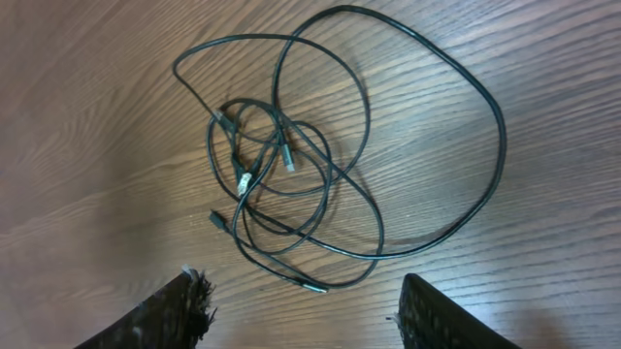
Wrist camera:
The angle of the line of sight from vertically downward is 29°.
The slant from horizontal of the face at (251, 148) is 1°.
